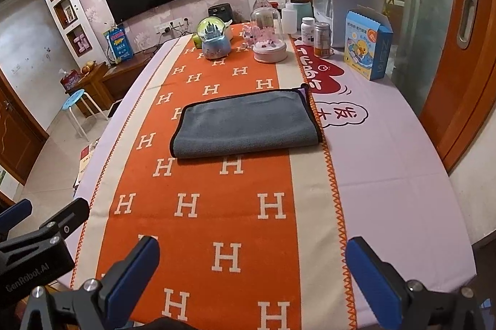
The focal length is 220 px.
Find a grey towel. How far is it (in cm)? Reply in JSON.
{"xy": [270, 119], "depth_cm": 45.4}
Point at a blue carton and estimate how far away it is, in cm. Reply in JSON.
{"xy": [369, 30], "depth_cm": 41.9}
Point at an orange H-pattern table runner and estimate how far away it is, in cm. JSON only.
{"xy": [238, 225], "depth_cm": 34.8}
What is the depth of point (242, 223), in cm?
34.9
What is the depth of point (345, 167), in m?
0.38
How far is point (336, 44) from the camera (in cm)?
62.2
